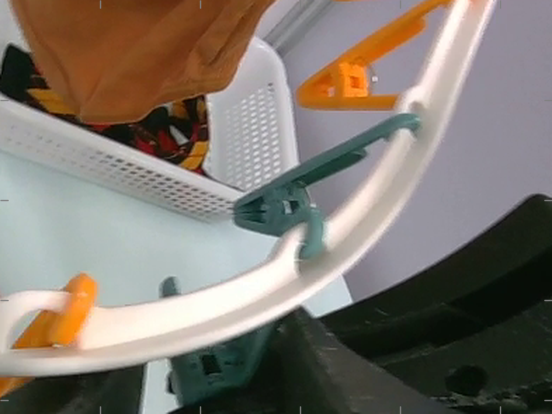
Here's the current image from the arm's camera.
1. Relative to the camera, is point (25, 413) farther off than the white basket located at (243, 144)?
Nope
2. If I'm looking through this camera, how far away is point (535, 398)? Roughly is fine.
Approximately 128 mm
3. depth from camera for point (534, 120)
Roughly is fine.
Approximately 665 mm
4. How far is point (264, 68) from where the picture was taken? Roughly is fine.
Approximately 715 mm
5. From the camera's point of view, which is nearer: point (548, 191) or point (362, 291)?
Point (548, 191)
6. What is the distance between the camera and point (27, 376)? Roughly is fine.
Approximately 89 mm
